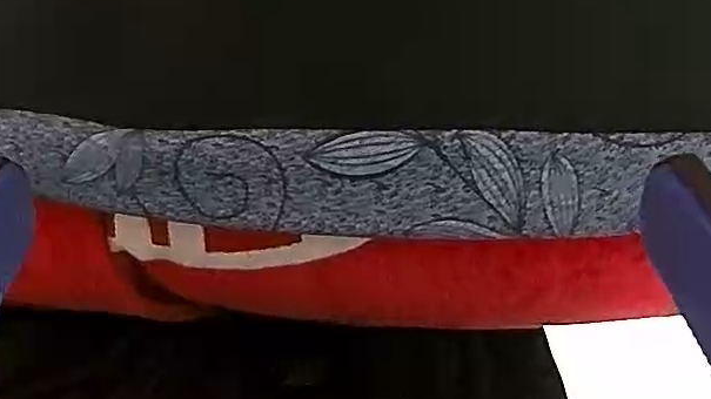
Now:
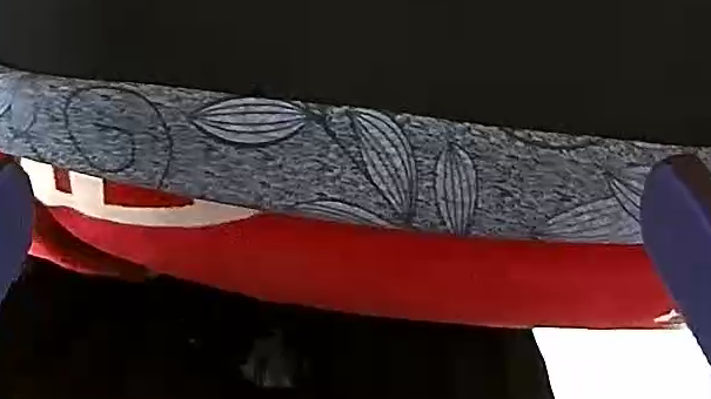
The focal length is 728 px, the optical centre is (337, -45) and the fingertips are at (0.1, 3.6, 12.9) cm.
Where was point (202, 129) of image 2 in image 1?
[318, 167]
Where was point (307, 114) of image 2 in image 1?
[419, 141]
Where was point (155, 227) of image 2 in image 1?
[262, 268]
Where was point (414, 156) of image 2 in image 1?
[520, 169]
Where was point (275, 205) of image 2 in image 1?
[391, 231]
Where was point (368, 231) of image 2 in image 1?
[477, 245]
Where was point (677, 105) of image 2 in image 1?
out of view
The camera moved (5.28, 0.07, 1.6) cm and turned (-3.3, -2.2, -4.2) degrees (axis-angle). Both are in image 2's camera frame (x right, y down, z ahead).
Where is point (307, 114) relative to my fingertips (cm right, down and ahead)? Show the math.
In image 1: (419, 141)
Lens distortion: small
Corrected for the turn = (419, 141) rotated by (3.3, 2.2, 4.2) degrees = (434, 104)
Shift in x = 434 − 307 = 127 px
Pixels from centre = 434 − 337 = 97 px
Depth = (focal length × move right − pixels from centre × move ahead) / shift = (728 × 5.28 − 97 × 1.6) / 127 = (3843.84 − 155.2) / 127 = 3688.64 / 127 = 29.0 cm
Right of the camera ≈ -1.2 cm
Down from the camera ≈ 6.5 cm
Offset = (right, down, depth) − fingertips = (-1.2, 6.5, 29.0) − (0.1, 3.6, 12.9) = (-1.3, 2.9, 16.1) cm
Between the fingers? no
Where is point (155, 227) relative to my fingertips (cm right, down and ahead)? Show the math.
In image 1: (262, 268)
Lens distortion: noticeable, but triangulation still works here
Corrected for the turn = (262, 268) rotated by (3.3, 2.2, 4.2) degrees = (271, 213)
Shift in x = 271 − 155 = 116 px
Pixels from centre = 271 − 337 = -66 px
Depth = (focal length × move right − pixels from centre × move ahead) / shift = (728 × 5.28 − (-66) × 1.6) / 116 = (3843.84 − (-105.6)) / 116 = 3949.44 / 116 = 34.0 cm
Right of the camera ≈ -9.2 cm
Down from the camera ≈ 13.7 cm
Offset = (right, down, depth) − fingertips = (-9.2, 13.7, 34.0) − (0.1, 3.6, 12.9) = (-9.3, 10.1, 21.1) cm
Between the fingers? no
